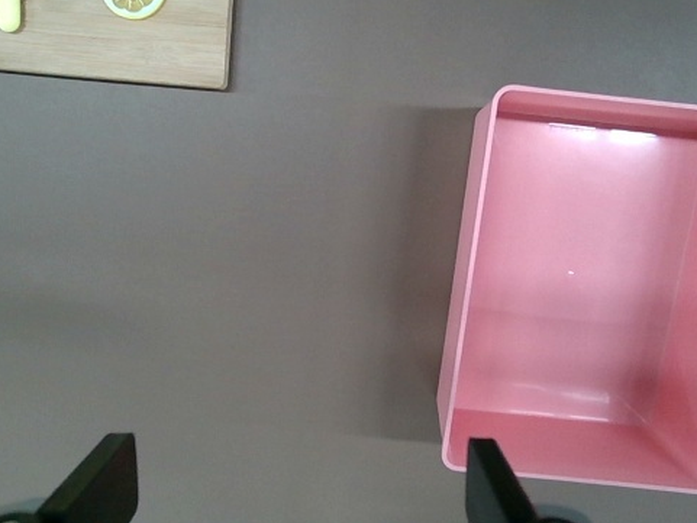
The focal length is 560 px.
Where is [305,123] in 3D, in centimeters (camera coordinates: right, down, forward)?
(-4.1, -13.0, 52.4)

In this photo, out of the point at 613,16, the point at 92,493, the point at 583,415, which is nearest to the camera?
the point at 92,493

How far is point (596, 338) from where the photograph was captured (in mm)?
564

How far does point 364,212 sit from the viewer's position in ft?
1.773

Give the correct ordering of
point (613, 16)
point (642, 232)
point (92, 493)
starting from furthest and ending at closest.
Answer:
point (642, 232)
point (613, 16)
point (92, 493)

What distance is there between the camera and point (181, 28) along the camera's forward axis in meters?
0.499

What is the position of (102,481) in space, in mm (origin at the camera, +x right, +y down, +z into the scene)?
(-57, 51, 129)

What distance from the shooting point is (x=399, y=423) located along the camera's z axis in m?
0.584

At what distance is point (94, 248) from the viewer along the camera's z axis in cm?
55.0

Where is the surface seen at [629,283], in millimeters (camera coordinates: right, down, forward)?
(277, 21, 552)

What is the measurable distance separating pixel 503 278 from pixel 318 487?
293 millimetres

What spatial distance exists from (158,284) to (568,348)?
0.415 meters

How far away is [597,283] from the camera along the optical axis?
55.2 centimetres

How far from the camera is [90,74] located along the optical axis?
510mm

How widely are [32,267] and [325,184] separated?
0.305 metres

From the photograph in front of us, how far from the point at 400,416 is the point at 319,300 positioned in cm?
14.8

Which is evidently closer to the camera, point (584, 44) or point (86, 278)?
point (584, 44)

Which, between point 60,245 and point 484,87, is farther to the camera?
point 60,245

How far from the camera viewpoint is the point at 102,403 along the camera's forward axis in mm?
584

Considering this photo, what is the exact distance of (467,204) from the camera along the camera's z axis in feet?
1.666

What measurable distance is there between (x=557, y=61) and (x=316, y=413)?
41.5 cm

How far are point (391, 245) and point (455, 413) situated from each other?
7.23 inches

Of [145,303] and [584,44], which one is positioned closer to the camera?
[584,44]
